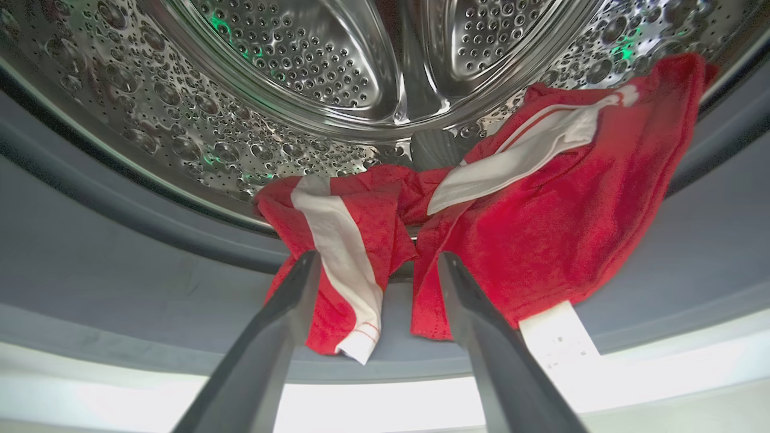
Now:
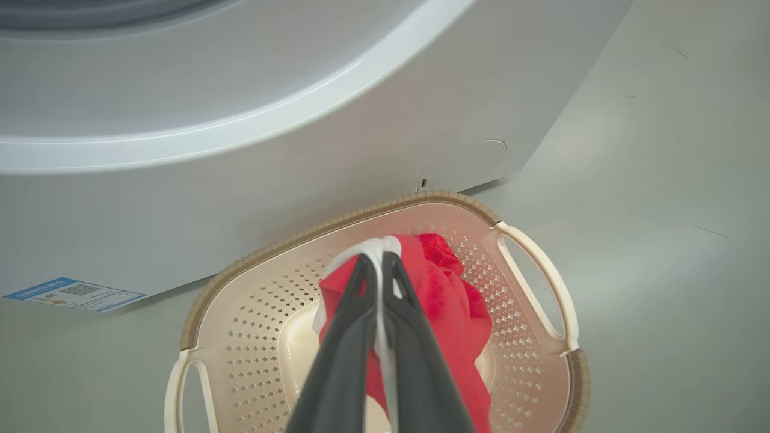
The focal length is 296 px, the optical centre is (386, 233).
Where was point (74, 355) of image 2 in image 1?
out of view
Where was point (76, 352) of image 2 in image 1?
out of view
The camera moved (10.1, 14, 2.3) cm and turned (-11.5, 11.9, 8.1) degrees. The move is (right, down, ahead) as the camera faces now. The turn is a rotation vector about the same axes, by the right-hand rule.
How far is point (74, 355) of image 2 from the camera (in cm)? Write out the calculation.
In image 1: out of view, so can't triangulate
Depth ≈ 28.8 cm
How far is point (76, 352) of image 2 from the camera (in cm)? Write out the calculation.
In image 1: out of view, so can't triangulate
Depth ≈ 28.9 cm
